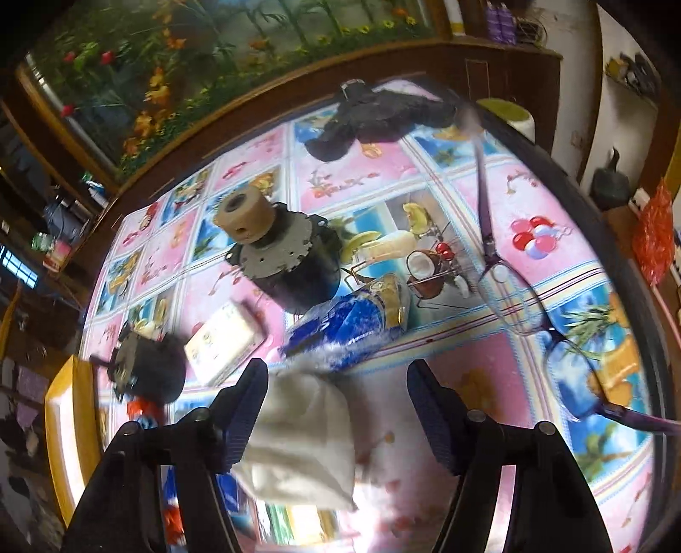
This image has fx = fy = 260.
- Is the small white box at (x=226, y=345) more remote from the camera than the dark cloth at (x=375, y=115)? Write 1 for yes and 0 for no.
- 0
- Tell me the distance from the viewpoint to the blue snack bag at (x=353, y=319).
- 14.4 centimetres
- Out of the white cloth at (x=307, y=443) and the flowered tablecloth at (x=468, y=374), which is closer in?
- The white cloth
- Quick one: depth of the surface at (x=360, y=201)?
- 24.0 centimetres
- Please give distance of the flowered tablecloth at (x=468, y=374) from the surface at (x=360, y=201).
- 18.0 centimetres
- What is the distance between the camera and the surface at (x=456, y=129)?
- 24.8 centimetres
